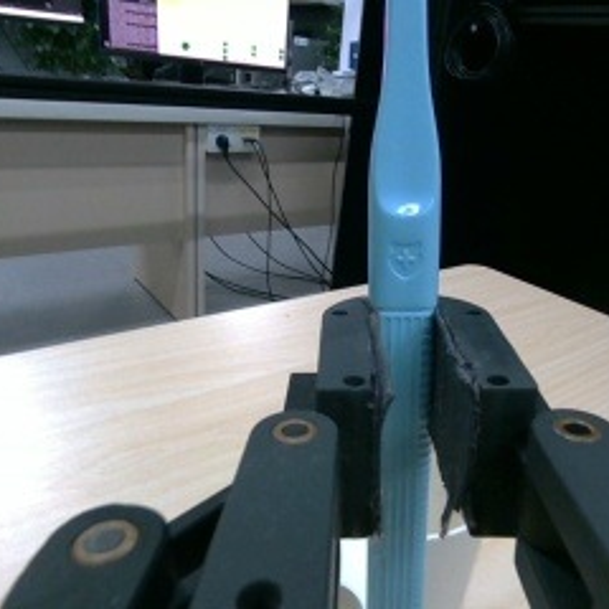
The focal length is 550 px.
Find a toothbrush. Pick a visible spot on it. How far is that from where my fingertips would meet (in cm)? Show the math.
Where the fingertips would meet: pixel (404, 341), depth ≈ 11.4 cm
Toothbrush: pixel (404, 163), depth ≈ 8.8 cm
Ahead = object depth - fingertip depth = 8.8 - 11.4 = -2.6 cm
Right of the fingertips ≈ -0.2 cm
Down from the fingertips ≈ -3.0 cm
Straight-line distance = √(ahead² + right² + down²) = √((-2.6)² + (-0.2)² + (-3.0)²) = 4.0 cm
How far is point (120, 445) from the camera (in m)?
0.330
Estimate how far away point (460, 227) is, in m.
1.433
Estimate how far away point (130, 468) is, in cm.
31.5
